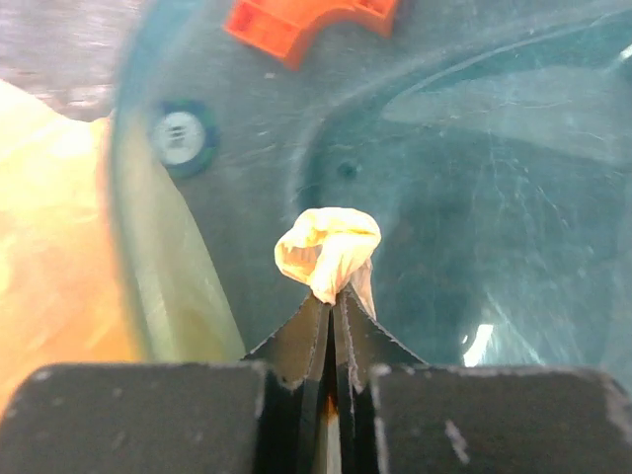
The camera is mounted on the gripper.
- Could you work out the distance between the point at (12,45) and the point at (66,174)?
A. 4 centimeters
B. 8 centimeters
- B
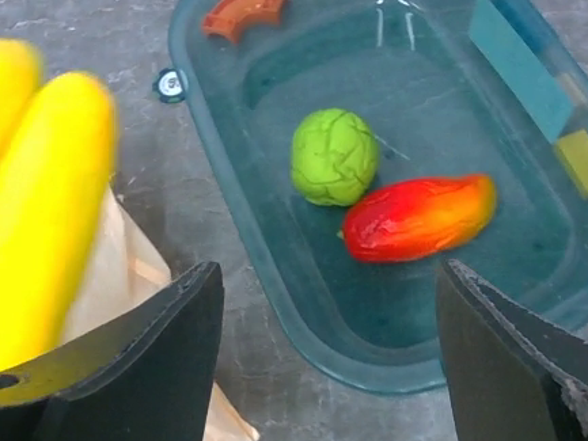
- Could you work out the distance between the point at (374,193) and the point at (456,234)?
A. 3 centimeters
B. 1 centimeter
C. 14 centimeters
D. 7 centimeters
- D
